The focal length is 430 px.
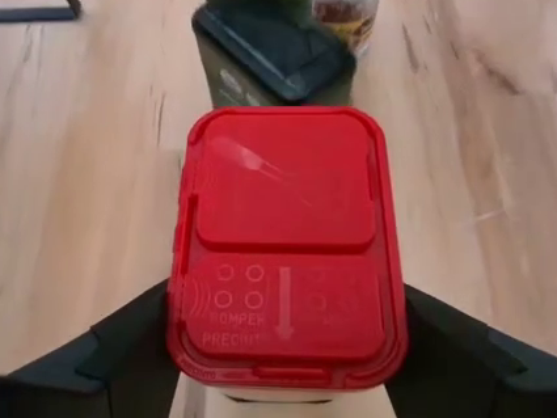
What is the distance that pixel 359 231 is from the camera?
0.292 ft

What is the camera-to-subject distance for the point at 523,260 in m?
0.20

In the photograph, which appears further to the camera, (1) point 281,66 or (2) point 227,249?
(1) point 281,66

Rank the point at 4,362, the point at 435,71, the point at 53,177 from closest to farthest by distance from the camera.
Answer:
1. the point at 4,362
2. the point at 53,177
3. the point at 435,71

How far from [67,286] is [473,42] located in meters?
0.25

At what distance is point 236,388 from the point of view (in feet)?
0.26

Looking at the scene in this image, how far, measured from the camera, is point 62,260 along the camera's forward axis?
0.20m

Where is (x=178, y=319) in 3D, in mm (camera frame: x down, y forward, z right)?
(22, 83, -20)

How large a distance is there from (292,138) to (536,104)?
188mm

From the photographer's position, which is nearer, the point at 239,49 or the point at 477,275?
the point at 239,49

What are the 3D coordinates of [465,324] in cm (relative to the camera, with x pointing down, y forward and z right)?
(2.0, 7.6, 3.2)

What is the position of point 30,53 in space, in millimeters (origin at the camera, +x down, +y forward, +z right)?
(-99, 258, -158)

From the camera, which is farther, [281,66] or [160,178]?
[160,178]

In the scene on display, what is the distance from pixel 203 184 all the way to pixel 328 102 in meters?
0.06

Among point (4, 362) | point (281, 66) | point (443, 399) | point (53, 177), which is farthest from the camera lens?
point (53, 177)

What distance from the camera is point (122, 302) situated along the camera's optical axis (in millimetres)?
189

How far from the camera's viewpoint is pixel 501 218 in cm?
20.4

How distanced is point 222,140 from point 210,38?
0.06m

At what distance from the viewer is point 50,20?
270 millimetres

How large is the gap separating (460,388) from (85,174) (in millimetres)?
206

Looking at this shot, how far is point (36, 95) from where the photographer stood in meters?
0.24

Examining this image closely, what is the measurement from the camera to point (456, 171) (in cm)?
21.5
